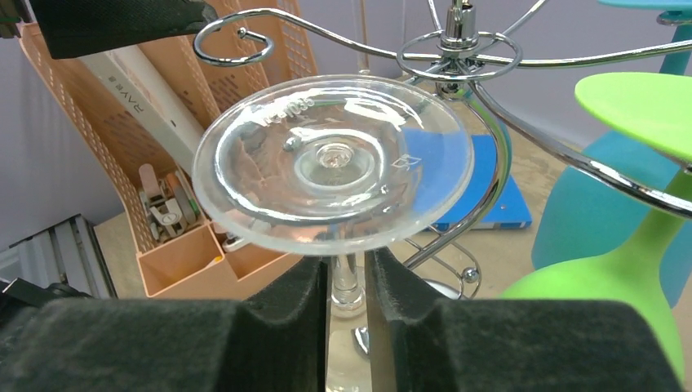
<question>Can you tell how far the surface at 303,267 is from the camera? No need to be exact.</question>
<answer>Close to 10 cm.</answer>
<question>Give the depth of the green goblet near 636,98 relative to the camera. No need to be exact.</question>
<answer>The depth is 10 cm.</answer>
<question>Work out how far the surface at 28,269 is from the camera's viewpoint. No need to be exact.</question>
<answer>I'd say 50 cm.</answer>
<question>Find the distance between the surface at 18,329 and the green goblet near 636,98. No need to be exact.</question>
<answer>Approximately 41 cm.</answer>
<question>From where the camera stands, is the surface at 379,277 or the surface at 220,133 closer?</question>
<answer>Pretty sure it's the surface at 379,277.</answer>
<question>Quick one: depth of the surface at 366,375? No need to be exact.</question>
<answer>37 cm from the camera.</answer>
